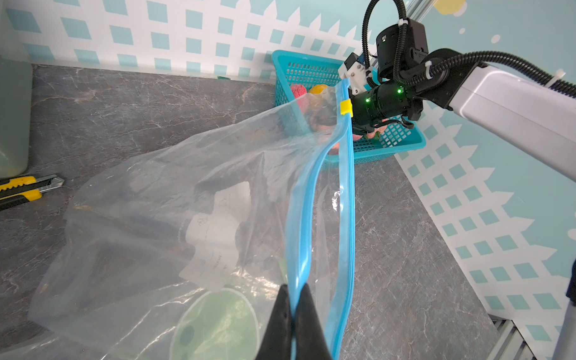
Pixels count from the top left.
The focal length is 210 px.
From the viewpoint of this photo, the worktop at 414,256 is 18.6 inches away.
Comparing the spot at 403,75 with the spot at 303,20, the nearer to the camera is the spot at 403,75.
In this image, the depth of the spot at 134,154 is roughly 13.4 inches.
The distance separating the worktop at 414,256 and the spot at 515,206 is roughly 9.8 inches.
